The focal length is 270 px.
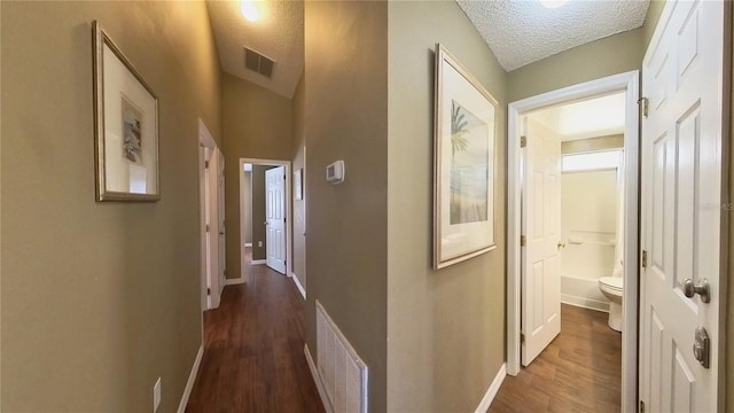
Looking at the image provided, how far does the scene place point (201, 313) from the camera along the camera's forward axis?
2.29 metres

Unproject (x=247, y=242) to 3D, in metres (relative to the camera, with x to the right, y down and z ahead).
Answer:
(-3.43, 1.03, 7.80)

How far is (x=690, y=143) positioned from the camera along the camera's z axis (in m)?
0.85

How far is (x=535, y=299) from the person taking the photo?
2.20 meters

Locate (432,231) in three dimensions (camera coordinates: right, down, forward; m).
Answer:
(0.28, 0.11, 1.17)

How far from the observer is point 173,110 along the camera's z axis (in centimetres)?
167

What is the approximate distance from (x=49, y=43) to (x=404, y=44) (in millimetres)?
1018

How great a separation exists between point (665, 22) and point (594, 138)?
9.56 ft

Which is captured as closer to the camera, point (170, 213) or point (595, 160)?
point (170, 213)

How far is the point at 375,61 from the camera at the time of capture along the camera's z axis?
41.8 inches

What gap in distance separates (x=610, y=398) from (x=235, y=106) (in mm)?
5249

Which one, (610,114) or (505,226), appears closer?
(505,226)

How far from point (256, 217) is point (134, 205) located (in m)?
5.22

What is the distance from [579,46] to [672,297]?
59.6 inches

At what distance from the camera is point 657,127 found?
122 cm

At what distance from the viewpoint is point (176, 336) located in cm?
162

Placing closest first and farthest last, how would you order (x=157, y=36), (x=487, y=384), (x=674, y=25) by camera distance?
1. (x=674, y=25)
2. (x=157, y=36)
3. (x=487, y=384)

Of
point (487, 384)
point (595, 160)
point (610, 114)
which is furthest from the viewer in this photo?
point (595, 160)

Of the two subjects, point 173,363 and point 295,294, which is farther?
point 295,294

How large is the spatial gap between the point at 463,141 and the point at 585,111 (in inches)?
84.2

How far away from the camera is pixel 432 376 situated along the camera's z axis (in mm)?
1223

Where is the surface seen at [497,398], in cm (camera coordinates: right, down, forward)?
(87, 128, 181)

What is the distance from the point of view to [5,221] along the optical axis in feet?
1.79
